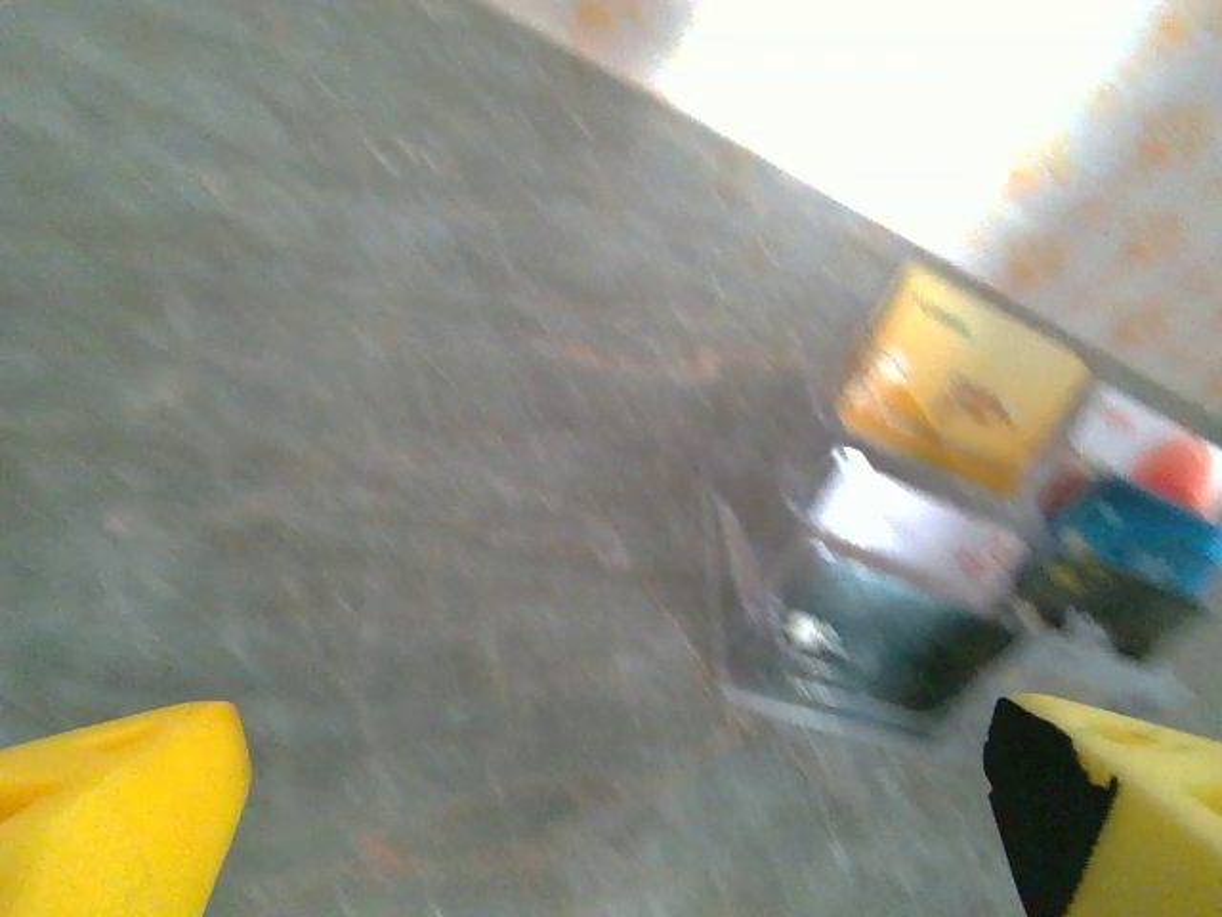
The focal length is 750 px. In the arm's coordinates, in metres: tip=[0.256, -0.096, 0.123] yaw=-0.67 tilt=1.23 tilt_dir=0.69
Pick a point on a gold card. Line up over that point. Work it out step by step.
Gold card: pixel (957, 386)
Spot straight below the gripper: (354, 904)
Offset right in the picture: about 0.152 m
Offset up in the picture: about 0.160 m
Picture right, in the arm's axes = (cos(yaw), sin(yaw)) = (cos(-0.67), sin(-0.67)) = (0.784, -0.621)
Picture up, in the arm's axes = (-sin(yaw), cos(yaw)) = (0.621, 0.784)
Move = offset right * picture right + offset up * picture up = 0.152 * (0.784, -0.621) + 0.160 * (0.621, 0.784) = (0.219, 0.031) m
Target = tip + move = (0.256, -0.096) + (0.219, 0.031) = (0.475, -0.065) m
Distance to move = sqrt(0.219^2 + 0.031^2) = 0.221 m
Lined up to begin with (within 0.02 m)? 0.221 >= 0.02, so no
